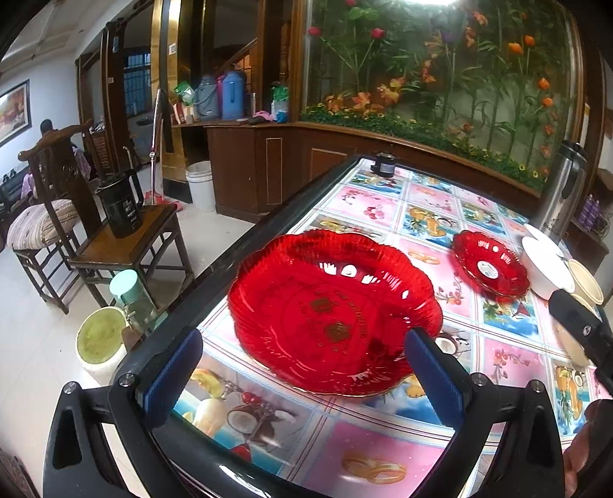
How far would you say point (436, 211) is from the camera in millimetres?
464

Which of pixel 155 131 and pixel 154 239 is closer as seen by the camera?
pixel 154 239

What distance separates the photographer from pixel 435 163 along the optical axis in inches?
44.81

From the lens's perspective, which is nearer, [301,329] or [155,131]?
[301,329]

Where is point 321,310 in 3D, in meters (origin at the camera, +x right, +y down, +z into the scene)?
(0.016, 0.066, 0.253)

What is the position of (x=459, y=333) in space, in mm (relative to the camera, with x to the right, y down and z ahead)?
(178, 96, 228)

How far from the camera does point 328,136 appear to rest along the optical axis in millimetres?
1318

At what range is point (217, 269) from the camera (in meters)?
0.294

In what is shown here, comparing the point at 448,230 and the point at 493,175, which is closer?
the point at 448,230

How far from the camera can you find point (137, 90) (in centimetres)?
288.3

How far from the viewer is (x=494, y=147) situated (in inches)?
39.14

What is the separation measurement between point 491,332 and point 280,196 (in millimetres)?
1538

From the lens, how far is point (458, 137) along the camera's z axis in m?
1.063

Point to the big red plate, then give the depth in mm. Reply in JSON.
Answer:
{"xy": [330, 309], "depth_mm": 253}

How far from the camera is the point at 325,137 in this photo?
1328 millimetres

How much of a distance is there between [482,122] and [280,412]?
5.065 feet

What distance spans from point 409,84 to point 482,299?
1.253 metres

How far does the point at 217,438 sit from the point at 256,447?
0.032 m
